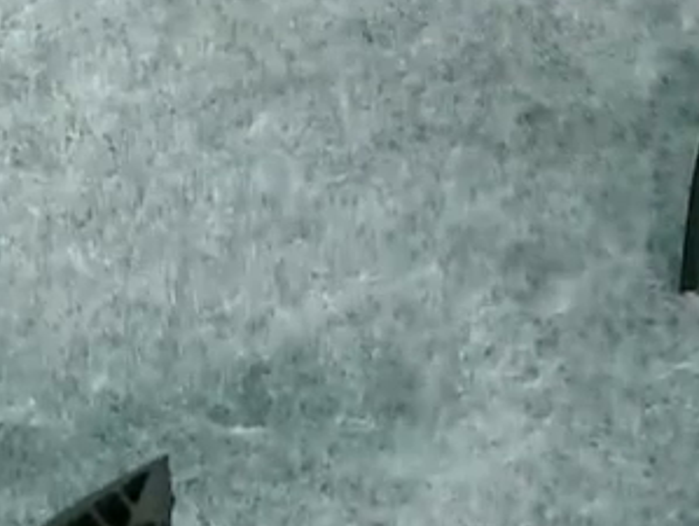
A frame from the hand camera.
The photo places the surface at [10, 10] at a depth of 19.5 cm.
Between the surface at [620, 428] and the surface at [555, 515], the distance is 1.9 cm.
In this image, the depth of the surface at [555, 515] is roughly 17.8 cm.
